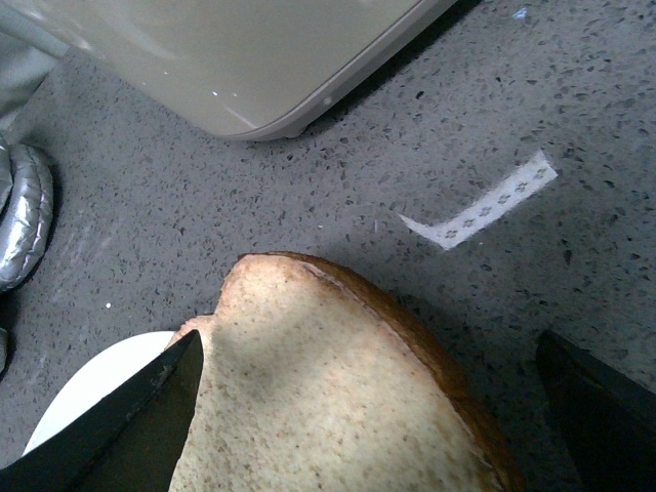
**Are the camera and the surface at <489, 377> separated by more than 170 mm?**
no

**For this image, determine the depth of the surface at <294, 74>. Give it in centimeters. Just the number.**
12.1

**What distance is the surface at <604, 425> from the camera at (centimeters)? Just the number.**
7.9

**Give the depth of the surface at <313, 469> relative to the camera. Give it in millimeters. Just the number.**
90

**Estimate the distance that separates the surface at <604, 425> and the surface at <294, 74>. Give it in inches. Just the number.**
4.6

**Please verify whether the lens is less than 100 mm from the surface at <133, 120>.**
no

